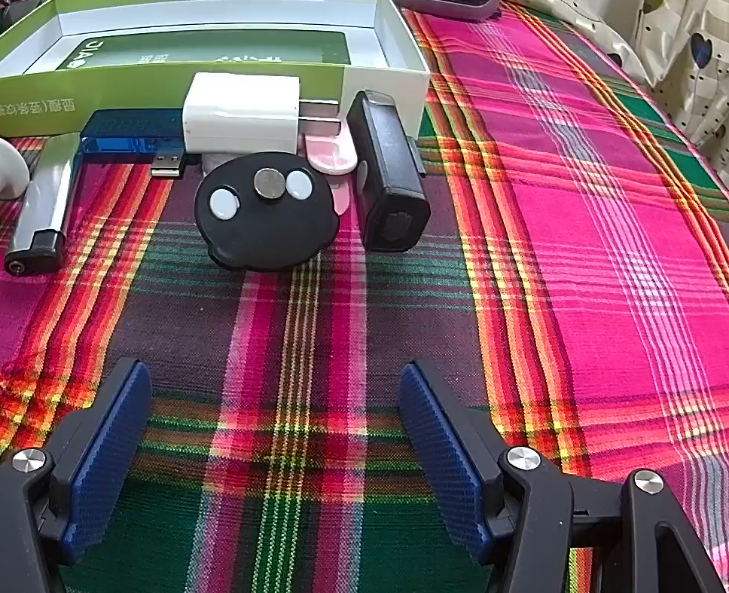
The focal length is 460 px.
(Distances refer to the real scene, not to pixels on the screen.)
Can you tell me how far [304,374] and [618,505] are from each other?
8.7 cm

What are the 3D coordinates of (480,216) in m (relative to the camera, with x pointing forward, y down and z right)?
(0.177, -0.030, 0.046)

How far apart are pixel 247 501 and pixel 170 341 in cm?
5.2

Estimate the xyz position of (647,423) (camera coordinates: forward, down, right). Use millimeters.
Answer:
(129, 43, 96)

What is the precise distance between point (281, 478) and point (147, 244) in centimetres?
9.2

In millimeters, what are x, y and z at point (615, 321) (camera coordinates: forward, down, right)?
(154, 11, 94)

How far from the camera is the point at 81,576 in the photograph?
80 mm

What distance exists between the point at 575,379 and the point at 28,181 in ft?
0.696

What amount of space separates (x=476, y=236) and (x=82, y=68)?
0.575ft

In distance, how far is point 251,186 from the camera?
0.140m

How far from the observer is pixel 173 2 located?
0.248m

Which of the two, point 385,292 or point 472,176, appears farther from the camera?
point 472,176

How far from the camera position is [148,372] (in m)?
0.108

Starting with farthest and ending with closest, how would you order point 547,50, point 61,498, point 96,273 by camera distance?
point 547,50, point 96,273, point 61,498

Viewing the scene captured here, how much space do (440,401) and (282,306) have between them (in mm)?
62

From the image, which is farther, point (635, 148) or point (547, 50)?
point (547, 50)

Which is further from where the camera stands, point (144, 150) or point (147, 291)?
point (144, 150)

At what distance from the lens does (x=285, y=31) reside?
265 millimetres

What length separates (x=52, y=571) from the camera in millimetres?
47

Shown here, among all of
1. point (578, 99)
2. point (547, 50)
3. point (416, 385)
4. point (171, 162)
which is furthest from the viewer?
point (547, 50)

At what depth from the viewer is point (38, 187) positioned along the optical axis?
0.464ft

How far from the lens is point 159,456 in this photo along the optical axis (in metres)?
0.104

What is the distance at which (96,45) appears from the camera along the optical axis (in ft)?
0.776
